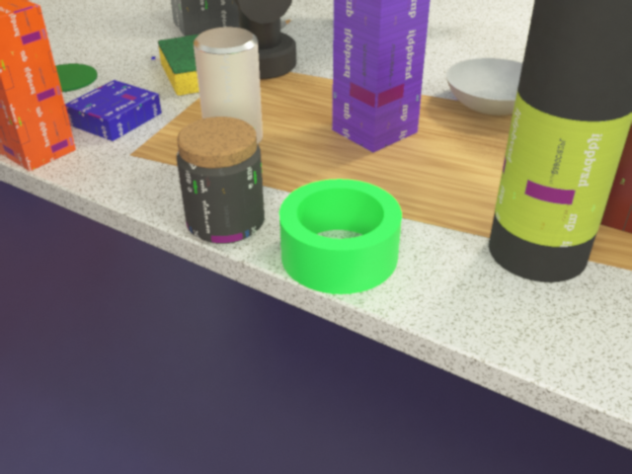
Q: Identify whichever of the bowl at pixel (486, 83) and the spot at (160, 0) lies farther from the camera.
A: the spot at (160, 0)
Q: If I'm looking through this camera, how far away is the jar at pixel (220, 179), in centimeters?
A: roughly 59.0 cm
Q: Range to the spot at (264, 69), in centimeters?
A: roughly 90.9 cm
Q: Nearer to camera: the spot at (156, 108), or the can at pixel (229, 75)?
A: the can at pixel (229, 75)
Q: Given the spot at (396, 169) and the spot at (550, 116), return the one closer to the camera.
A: the spot at (550, 116)
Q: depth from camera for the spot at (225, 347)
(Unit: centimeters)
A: roughly 157.8 cm
